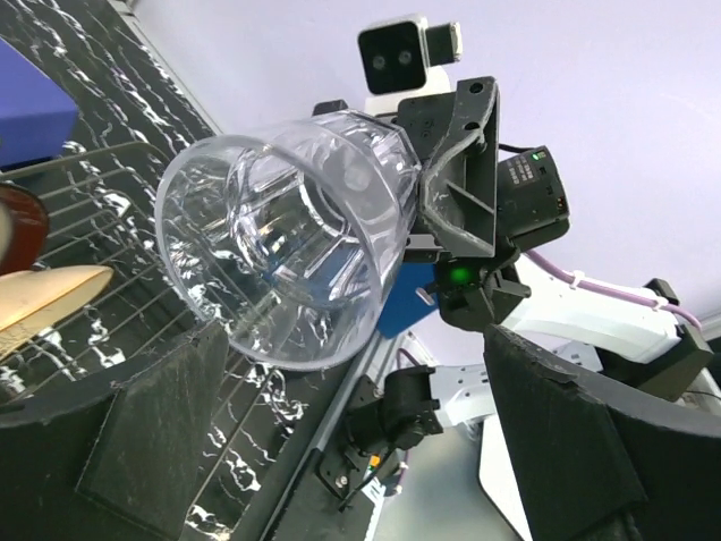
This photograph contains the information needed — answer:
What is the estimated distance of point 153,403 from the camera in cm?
9.5

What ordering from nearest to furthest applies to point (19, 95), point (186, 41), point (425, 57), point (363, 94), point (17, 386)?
point (425, 57), point (17, 386), point (19, 95), point (363, 94), point (186, 41)

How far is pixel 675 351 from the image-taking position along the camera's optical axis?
1.374 feet

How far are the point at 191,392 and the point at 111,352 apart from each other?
0.371 m

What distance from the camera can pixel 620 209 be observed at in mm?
707

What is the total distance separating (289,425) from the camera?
54.8cm

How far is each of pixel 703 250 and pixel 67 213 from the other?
0.893 metres

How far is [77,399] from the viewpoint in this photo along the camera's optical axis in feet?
0.258

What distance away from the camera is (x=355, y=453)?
58.8 centimetres

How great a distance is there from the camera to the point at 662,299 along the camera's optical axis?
0.427 meters

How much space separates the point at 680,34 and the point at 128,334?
0.784m

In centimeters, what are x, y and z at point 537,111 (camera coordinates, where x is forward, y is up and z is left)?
(67.5, 24.4, -27.2)

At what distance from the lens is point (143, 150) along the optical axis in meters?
0.591

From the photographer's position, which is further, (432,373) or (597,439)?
(432,373)

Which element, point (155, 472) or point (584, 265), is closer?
point (155, 472)

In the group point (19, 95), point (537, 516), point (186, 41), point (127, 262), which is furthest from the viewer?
point (186, 41)

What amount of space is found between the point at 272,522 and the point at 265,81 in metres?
0.669

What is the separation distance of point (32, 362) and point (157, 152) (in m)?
0.335

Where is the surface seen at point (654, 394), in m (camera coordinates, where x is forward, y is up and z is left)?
(0.443, -0.126, -0.300)

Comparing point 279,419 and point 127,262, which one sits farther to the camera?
point 279,419

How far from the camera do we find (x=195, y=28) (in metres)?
0.763

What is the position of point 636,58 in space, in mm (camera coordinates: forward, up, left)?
(614, 297, -387)

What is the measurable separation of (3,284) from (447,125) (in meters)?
0.252
